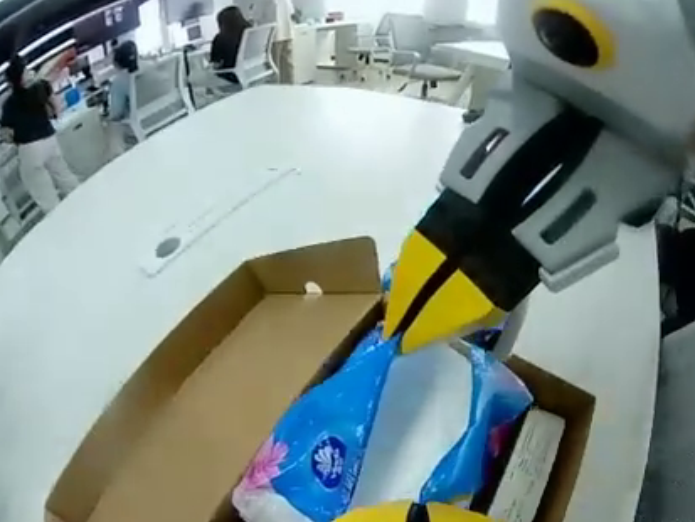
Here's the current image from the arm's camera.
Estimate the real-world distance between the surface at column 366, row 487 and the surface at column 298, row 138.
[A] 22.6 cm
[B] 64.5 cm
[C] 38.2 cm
B
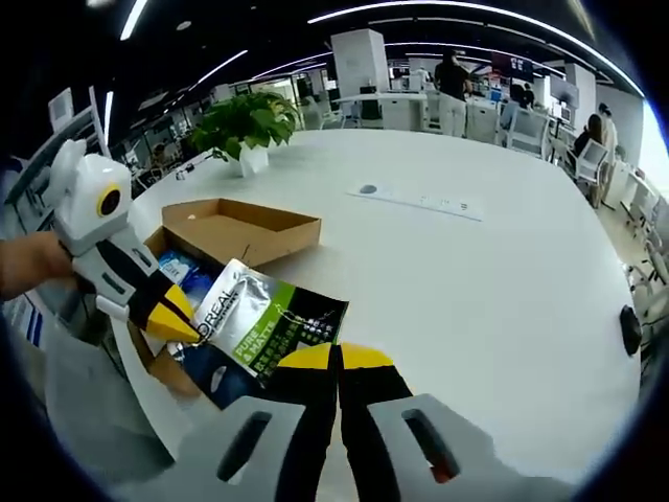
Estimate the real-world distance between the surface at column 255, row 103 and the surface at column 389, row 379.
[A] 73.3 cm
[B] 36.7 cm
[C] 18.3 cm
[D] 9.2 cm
A
